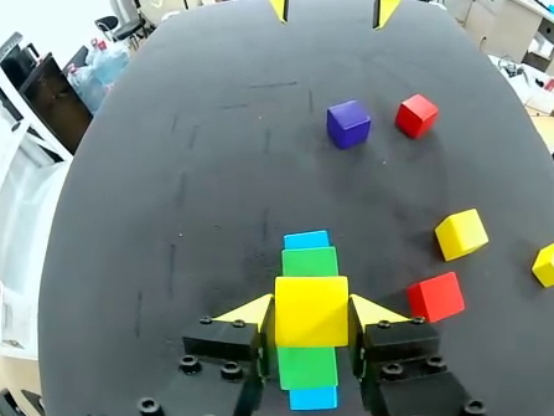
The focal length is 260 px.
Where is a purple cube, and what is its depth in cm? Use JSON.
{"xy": [346, 119], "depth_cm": 23.0}
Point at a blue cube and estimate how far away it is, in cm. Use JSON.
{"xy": [305, 399], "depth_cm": 12.9}
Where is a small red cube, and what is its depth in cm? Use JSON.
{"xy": [415, 118], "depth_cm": 23.8}
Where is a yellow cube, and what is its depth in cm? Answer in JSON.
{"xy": [460, 234], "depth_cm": 17.9}
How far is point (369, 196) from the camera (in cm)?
22.9
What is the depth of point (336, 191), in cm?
23.2
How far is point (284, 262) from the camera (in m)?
0.143
